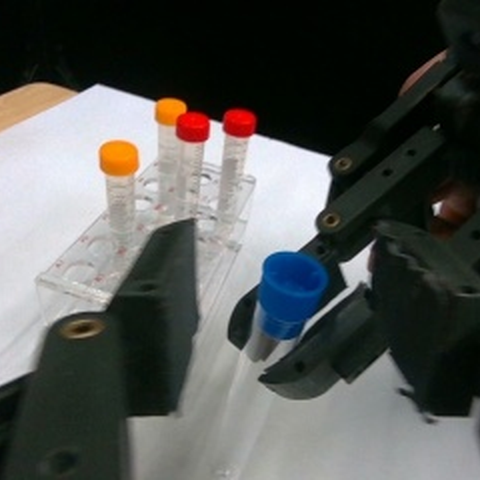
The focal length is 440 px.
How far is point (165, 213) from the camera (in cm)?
28.7
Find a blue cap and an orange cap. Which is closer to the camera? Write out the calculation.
Blue cap: pixel (295, 279), depth: about 11.3 cm
Orange cap: pixel (171, 107), depth: about 29.2 cm
Comparison: 11.3 < 29.2
Answer: blue cap
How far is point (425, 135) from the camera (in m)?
0.144
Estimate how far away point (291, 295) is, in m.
0.104
